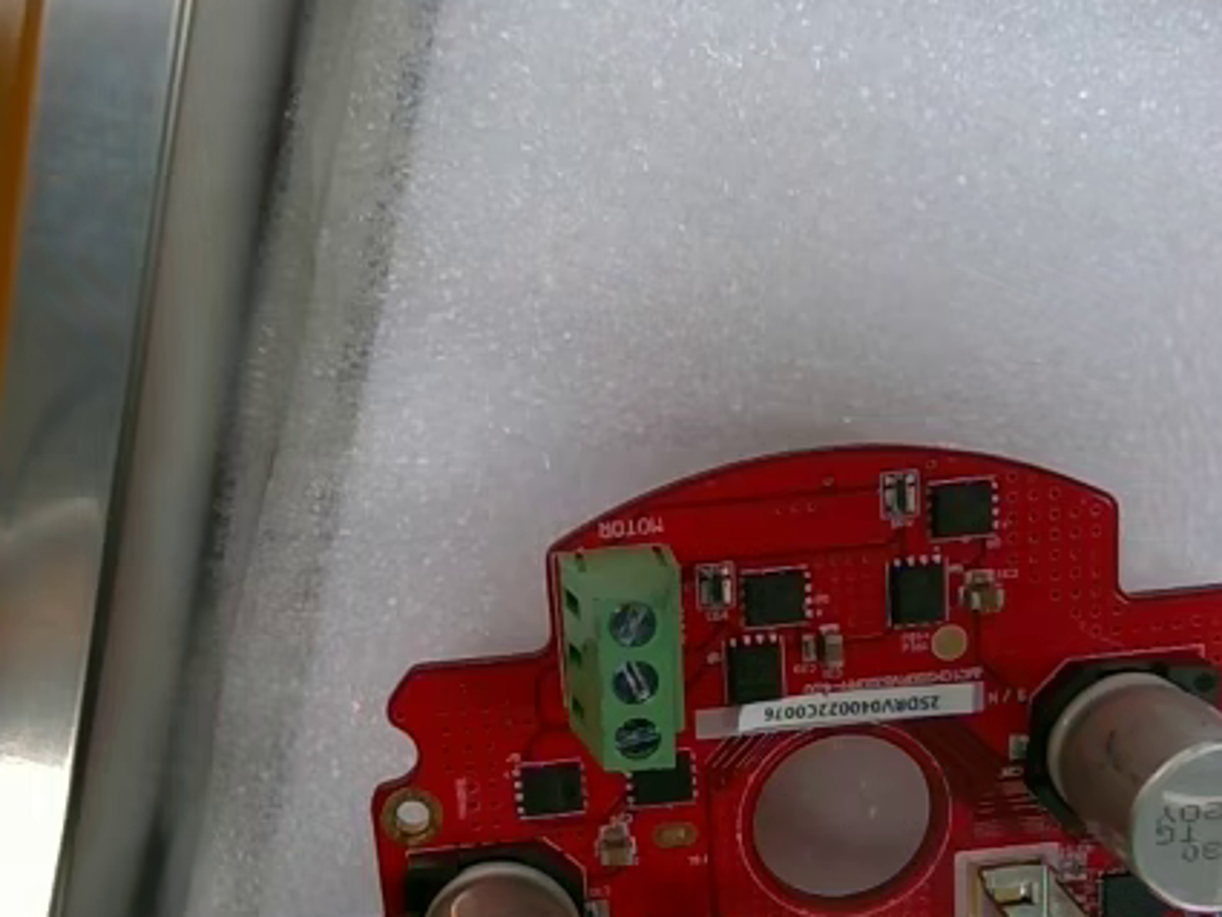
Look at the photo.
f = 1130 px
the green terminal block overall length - 2.1 cm
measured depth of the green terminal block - 10.4 cm
